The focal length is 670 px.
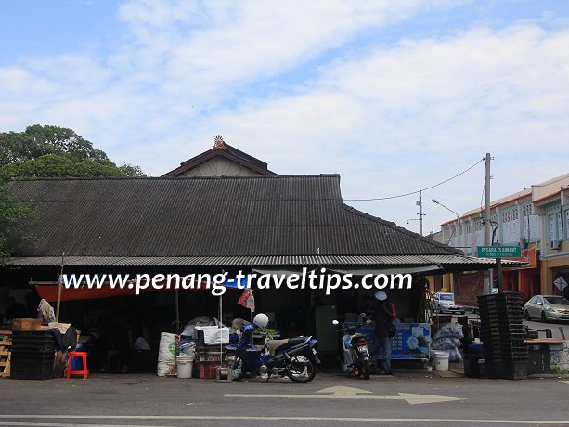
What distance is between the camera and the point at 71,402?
10535 mm

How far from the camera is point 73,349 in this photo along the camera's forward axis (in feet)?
47.7

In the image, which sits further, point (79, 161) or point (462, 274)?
point (79, 161)

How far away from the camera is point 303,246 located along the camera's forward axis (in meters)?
17.5

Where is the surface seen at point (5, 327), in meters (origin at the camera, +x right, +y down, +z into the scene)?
(-6.69, 2.73, 15.78)

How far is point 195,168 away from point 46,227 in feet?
40.4

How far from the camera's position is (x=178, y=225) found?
1893 centimetres

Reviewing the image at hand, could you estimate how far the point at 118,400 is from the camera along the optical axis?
1084 centimetres

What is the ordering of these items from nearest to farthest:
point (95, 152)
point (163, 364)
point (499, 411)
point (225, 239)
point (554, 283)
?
point (499, 411), point (163, 364), point (225, 239), point (554, 283), point (95, 152)

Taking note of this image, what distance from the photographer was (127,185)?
21786 millimetres

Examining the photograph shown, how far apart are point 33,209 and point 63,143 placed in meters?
34.3

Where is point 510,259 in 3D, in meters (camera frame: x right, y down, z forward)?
(5.89, 1.20, 17.84)

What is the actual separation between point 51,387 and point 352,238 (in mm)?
8632

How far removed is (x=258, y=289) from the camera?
1796cm

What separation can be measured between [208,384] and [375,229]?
274 inches

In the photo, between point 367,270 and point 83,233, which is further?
point 83,233

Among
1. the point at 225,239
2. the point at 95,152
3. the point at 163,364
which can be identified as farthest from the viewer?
the point at 95,152

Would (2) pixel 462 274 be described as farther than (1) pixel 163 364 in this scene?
Yes

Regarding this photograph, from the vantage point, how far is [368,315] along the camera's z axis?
15.4 meters

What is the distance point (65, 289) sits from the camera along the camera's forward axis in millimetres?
15123

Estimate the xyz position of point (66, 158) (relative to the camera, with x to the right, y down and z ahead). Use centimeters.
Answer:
(-1480, -375, 4498)

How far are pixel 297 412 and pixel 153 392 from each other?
11.6 ft

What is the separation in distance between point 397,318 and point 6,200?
10.3m
